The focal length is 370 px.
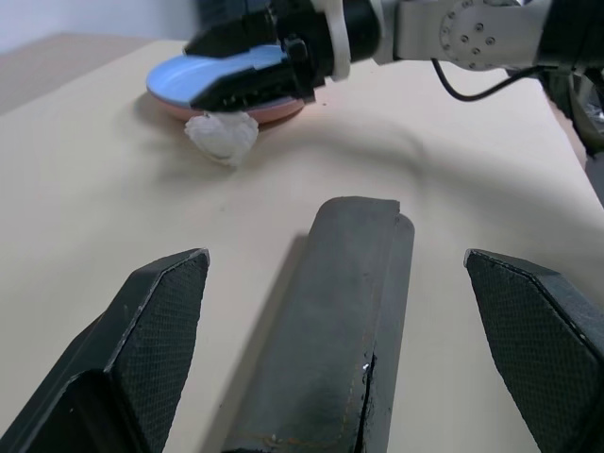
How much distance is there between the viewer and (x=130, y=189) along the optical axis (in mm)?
304

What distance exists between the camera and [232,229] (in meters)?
0.265

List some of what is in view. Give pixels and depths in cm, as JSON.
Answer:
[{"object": "pink plate", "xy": [275, 112], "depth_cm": 37.2}]

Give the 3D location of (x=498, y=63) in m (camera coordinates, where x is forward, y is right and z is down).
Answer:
(0.267, 0.143, -0.119)

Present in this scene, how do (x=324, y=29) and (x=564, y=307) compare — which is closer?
(x=564, y=307)

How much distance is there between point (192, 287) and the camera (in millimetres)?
90

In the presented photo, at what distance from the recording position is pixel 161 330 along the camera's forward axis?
0.072 metres

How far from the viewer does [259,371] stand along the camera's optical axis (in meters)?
0.154

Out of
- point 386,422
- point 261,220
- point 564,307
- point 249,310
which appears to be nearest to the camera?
point 564,307

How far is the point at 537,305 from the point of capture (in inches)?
2.84

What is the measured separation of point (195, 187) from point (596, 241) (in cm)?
29.7

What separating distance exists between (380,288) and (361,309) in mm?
17

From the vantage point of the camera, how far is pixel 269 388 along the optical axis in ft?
0.473

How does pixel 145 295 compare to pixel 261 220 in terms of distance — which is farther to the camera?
pixel 261 220

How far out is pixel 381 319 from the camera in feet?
0.548

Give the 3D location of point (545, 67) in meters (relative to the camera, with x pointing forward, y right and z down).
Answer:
(0.262, 0.173, -0.114)

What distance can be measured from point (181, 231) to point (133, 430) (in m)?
0.212

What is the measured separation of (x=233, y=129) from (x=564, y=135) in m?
0.328
